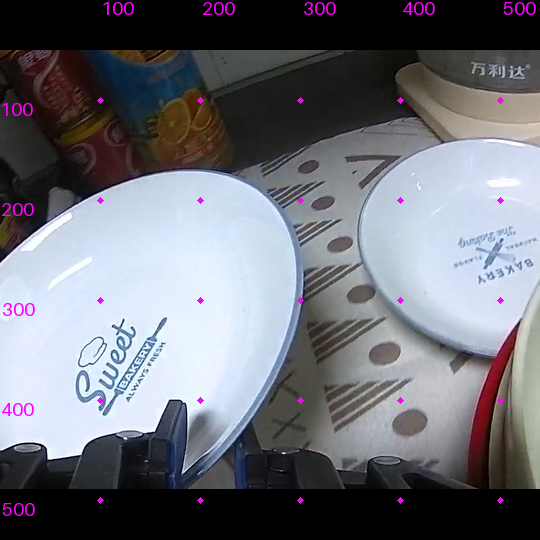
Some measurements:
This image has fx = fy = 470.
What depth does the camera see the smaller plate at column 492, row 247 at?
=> 26.9 centimeters
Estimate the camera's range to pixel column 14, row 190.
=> 35.2 centimeters
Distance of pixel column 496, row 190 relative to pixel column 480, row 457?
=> 21.5 centimeters
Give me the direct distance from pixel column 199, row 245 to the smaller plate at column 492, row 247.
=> 18.3 centimeters
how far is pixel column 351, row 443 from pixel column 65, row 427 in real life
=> 13.5 centimeters
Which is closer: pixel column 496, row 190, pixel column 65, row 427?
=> pixel column 65, row 427
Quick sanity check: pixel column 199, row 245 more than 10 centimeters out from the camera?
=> yes
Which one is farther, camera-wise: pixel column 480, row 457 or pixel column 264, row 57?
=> pixel column 264, row 57
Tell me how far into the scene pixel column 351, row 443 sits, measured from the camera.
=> 21.8 centimeters
